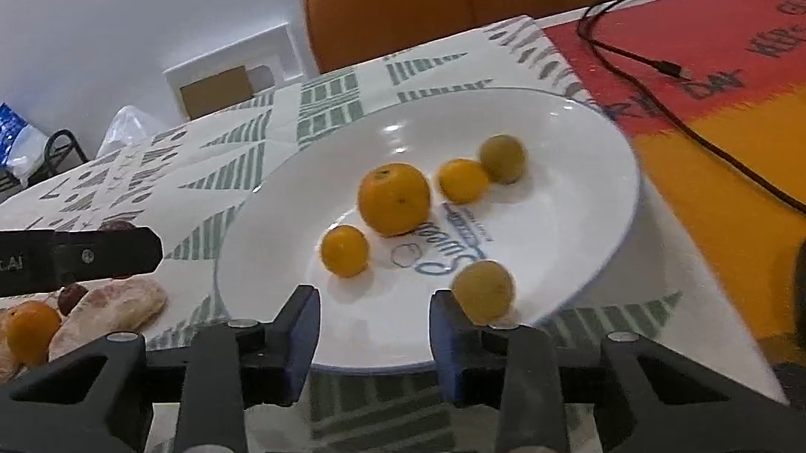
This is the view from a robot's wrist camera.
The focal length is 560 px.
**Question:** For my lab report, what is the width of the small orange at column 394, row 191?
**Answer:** 1.5in

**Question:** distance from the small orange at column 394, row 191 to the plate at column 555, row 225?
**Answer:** 3.2in

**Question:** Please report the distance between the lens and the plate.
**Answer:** 9.8in

